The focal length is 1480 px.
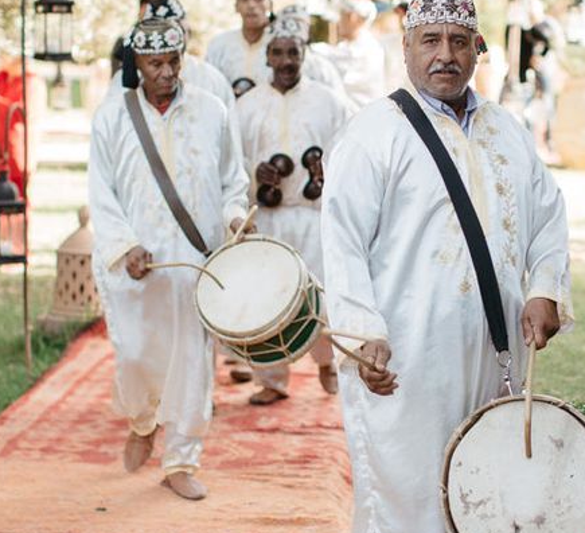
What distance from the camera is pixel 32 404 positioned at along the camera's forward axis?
8.18 meters

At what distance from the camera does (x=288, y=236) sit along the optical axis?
821cm

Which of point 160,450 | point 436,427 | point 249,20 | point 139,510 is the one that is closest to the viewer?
point 436,427

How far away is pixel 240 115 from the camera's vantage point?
27.1ft

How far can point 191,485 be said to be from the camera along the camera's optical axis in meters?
6.43

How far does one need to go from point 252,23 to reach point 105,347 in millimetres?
2340

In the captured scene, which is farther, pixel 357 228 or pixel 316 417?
pixel 316 417

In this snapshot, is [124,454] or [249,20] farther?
[249,20]

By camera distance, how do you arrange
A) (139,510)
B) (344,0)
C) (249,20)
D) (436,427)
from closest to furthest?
(436,427) < (139,510) < (249,20) < (344,0)

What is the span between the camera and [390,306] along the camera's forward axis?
4029 millimetres

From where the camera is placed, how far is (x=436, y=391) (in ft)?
13.0

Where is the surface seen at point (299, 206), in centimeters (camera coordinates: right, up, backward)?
(4, 33, -825)

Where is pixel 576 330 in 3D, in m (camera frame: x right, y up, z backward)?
(1.99, -0.45, -10.49)

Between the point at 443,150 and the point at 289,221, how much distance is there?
4.23 m

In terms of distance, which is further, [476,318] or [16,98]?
[16,98]

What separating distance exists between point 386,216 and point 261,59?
5183 mm

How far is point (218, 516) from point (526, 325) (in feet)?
8.29

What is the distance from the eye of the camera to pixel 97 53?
19.9 metres

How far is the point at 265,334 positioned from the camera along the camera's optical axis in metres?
5.19

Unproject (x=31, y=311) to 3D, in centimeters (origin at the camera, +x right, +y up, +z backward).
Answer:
(-198, -34, -1114)

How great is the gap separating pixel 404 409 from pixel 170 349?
2.62m

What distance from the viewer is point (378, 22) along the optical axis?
23280mm

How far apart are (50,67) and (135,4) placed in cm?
2809
